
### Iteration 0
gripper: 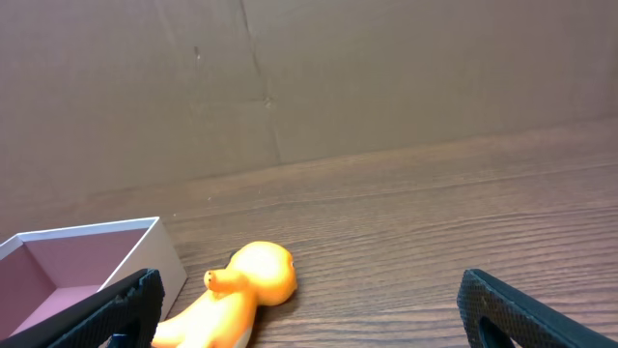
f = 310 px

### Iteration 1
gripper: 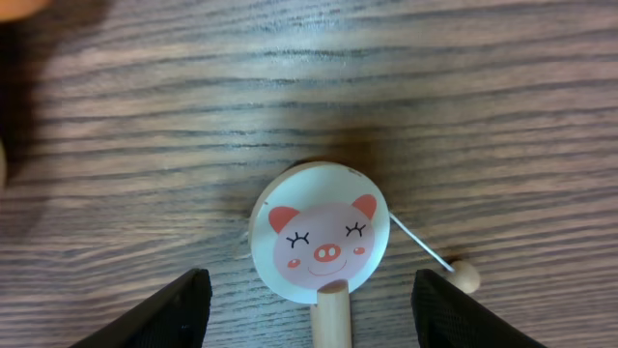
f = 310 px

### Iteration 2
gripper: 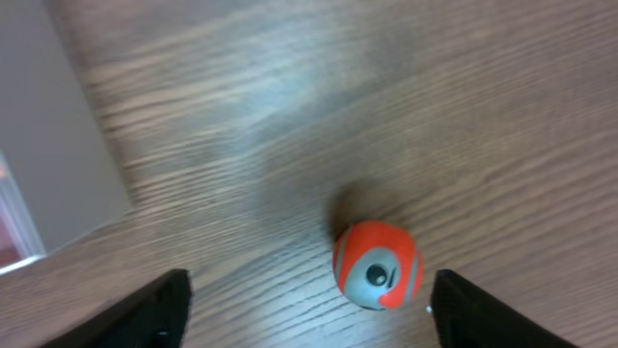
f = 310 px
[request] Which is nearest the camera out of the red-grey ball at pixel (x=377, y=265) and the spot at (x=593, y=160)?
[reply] The closer one is the red-grey ball at pixel (x=377, y=265).
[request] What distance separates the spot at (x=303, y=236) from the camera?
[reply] 23.7 cm, roughly.
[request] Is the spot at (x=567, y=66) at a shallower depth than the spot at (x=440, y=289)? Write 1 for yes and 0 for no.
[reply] 0
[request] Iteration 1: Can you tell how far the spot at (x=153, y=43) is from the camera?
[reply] Approximately 10.8 cm.
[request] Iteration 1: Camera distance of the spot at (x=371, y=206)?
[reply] About 10.4 cm.
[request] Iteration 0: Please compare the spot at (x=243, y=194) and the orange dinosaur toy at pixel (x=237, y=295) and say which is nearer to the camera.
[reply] I'd say the orange dinosaur toy at pixel (x=237, y=295).
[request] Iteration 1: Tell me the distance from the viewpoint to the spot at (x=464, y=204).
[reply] Estimated at 11.9 cm.
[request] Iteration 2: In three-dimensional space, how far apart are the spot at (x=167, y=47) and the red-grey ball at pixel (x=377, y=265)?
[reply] Straight line: 19.7 cm.
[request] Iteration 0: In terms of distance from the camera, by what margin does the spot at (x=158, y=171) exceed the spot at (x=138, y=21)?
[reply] Around 12.8 cm deeper.
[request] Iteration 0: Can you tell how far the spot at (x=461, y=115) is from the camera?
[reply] 58.5 cm.
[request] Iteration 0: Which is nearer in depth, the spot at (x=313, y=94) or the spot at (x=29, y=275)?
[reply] Closer: the spot at (x=29, y=275)
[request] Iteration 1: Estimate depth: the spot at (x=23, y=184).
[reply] 12.0 cm or so.
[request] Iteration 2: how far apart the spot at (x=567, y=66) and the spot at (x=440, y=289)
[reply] That's roughly 23.0 cm.
